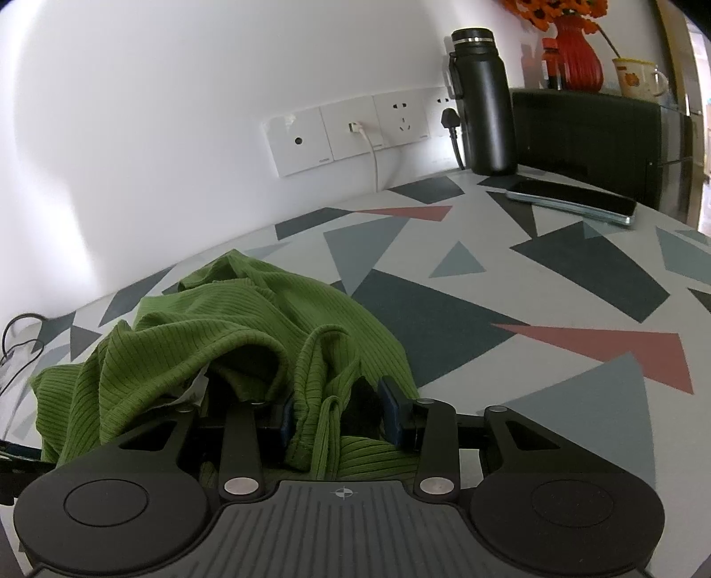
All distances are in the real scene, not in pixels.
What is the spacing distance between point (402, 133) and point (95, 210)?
19.38 inches

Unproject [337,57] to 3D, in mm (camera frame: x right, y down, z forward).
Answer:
(-3, -371, 389)

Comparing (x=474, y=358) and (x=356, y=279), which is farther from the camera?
(x=356, y=279)

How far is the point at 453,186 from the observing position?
0.439 metres

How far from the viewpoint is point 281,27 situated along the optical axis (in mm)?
344

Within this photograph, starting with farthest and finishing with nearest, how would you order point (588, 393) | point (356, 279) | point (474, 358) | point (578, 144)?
point (578, 144)
point (356, 279)
point (474, 358)
point (588, 393)

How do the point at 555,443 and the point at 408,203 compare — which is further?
the point at 408,203

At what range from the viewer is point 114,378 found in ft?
0.274

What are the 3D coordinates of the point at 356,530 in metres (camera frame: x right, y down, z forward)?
(0.003, 0.037, 0.046)

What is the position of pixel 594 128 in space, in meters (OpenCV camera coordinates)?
(0.372, -0.262, 0.324)

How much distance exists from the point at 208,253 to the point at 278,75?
279mm

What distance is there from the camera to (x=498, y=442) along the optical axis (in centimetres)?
6.9

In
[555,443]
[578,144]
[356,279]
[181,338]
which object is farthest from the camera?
[578,144]

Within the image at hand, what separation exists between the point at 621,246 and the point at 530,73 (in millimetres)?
492

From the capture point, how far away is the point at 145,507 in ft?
0.146

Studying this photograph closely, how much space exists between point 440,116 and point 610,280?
0.410m

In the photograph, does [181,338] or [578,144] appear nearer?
[181,338]

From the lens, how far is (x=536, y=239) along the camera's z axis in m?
0.270

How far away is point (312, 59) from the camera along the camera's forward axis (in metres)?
0.382

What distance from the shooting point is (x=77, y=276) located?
16.23 inches

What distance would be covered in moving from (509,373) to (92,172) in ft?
1.794

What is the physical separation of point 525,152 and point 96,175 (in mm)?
707

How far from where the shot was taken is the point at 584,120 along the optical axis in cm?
33.4
